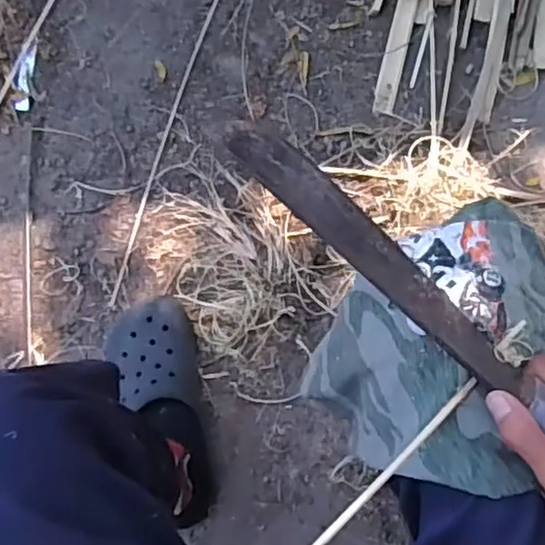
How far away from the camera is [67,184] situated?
40.73 inches

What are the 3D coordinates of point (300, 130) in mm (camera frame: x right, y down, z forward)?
(48, -222, 1004)

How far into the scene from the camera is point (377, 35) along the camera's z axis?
3.383ft

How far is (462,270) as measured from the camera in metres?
0.434

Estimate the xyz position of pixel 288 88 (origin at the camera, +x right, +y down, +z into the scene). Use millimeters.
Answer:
(29, -293, 1029)

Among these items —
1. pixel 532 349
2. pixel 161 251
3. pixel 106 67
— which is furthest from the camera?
pixel 106 67

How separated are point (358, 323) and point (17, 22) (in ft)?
3.011

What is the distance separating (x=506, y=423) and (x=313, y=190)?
189 mm

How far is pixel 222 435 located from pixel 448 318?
54.7 cm

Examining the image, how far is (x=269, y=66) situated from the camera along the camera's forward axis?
1.044 meters

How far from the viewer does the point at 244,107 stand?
1.027m

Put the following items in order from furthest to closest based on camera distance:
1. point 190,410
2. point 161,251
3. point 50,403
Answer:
point 161,251 → point 190,410 → point 50,403

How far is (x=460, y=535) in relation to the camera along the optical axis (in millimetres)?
452

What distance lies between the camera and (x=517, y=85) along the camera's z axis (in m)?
0.973

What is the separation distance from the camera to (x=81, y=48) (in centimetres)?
109.8

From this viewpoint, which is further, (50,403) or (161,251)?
(161,251)

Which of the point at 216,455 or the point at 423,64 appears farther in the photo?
the point at 423,64

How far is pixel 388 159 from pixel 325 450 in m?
0.419

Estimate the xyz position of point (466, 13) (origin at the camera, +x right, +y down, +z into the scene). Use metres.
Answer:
(0.312, -0.414, 0.993)

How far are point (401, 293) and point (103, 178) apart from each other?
2.387 ft

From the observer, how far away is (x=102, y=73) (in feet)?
3.527

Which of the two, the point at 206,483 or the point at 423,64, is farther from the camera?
the point at 423,64

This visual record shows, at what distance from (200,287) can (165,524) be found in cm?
49.6
